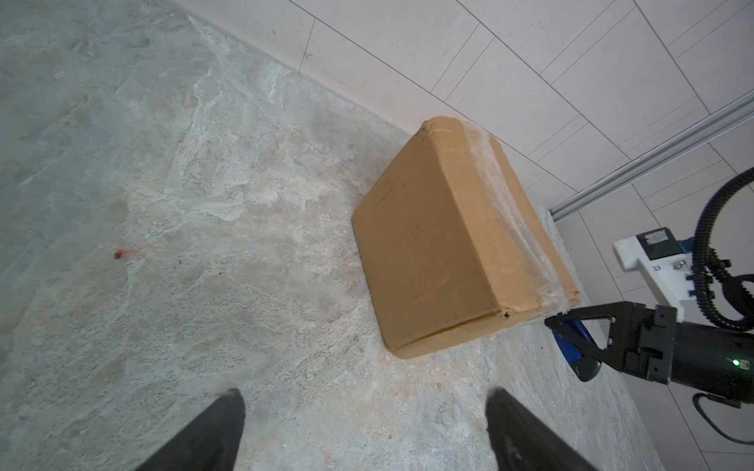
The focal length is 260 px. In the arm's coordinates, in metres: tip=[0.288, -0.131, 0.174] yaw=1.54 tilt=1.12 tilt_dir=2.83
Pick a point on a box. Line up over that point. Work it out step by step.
Box: at (464, 269)
Where the gripper would land: (261, 422)
Gap right in the image ≈ 0.106 m
Gap up in the image ≈ 0.091 m
Image right, in the arm's axes = (cos(yaw), sin(yaw)) = (cos(1.54), sin(1.54)) = (0.031, 1.000)
Image up, in the arm's axes = (-sin(yaw), cos(yaw)) = (-1.000, 0.031)
Move = gap right × image right + gap up × image up = 0.106 × (0.031, 1.000) + 0.091 × (-1.000, 0.031) = (-0.088, 0.109) m
New position = tip + move = (0.288, -0.131) + (-0.088, 0.109) = (0.200, -0.022) m
Distance to move = √((-0.088)² + 0.109²) = 0.140 m
Already lined up (within 0.02 m)? 0.140 ≥ 0.02, so no
